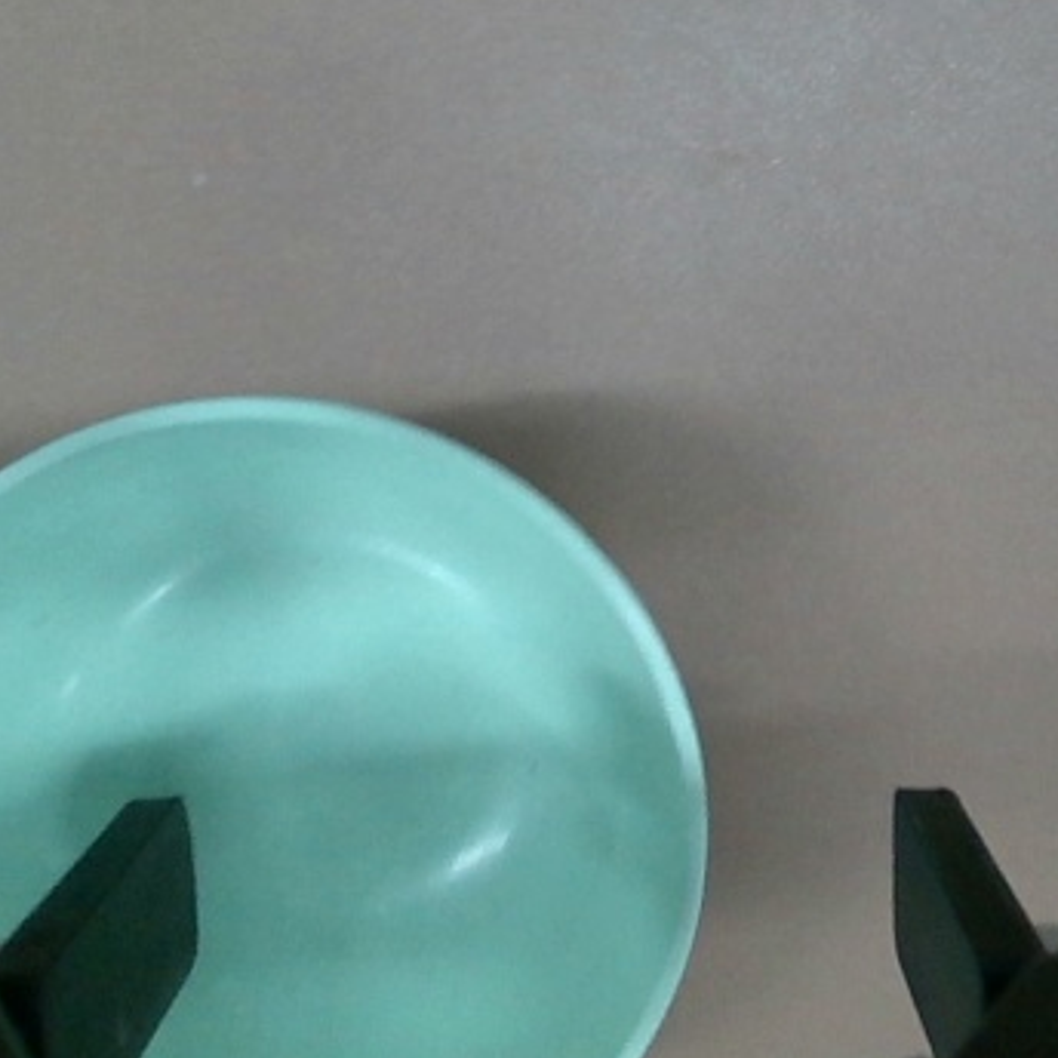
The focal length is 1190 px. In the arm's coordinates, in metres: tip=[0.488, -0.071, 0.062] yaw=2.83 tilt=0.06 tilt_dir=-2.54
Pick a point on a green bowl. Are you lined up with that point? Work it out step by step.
Green bowl: pixel (250, 718)
Spot straight below the gripper: (548, 712)
Offset right in the image: about -0.053 m
Offset up in the image: about -0.002 m
Image right, in the arm's axes = (cos(yaw), sin(yaw)) = (cos(2.83), sin(2.83)) = (-0.952, 0.307)
Image up, in the arm's axes = (-sin(yaw), cos(yaw)) = (-0.307, -0.952)
Move = offset right * image right + offset up * image up = -0.053 * (-0.952, 0.307) + (-0.002) * (-0.307, -0.952) = (0.051, -0.014) m
Target = tip + move = (0.488, -0.071) + (0.051, -0.014) = (0.539, -0.085) m
Length of the move = sqrt(0.051^2 + (-0.014)^2) = 0.053 m
Lined up (within 0.02 m)? 0.053 >= 0.02, so no
